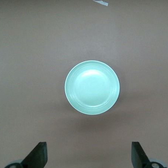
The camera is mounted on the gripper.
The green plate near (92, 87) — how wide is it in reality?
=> I'd estimate 0.198 metres.
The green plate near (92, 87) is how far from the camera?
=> That's 0.535 metres.
